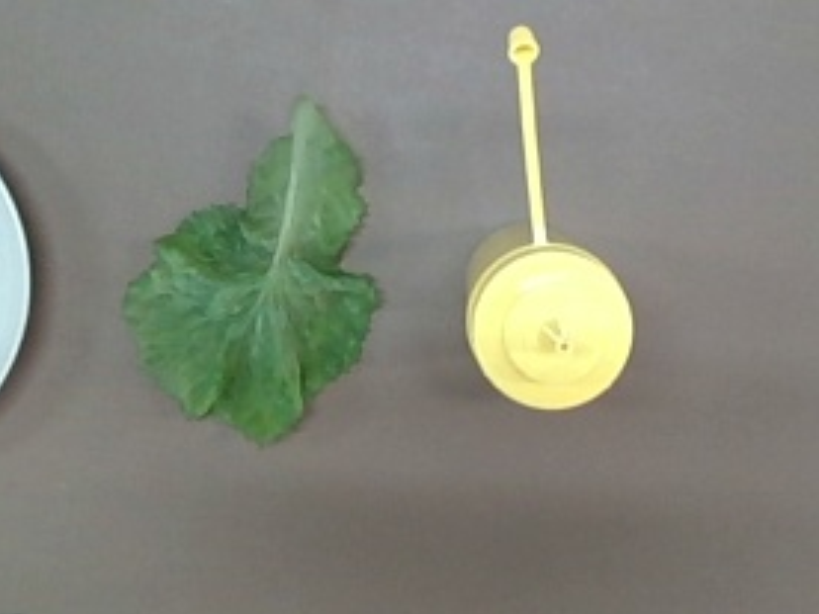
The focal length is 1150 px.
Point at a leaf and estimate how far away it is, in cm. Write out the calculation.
Location: (244, 309)
Edge pixels: (169, 390), (364, 199)
Apparent span = sqrt((364 - 169)^2 + (390 - 199)^2) = 273 px
Physical span: about 14.0 cm
Depth = focal length * physical span / apparent span = 1150 * 14.0 / 273 = 59.0 cm
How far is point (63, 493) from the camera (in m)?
0.61
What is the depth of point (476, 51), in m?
0.59
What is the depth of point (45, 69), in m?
0.59
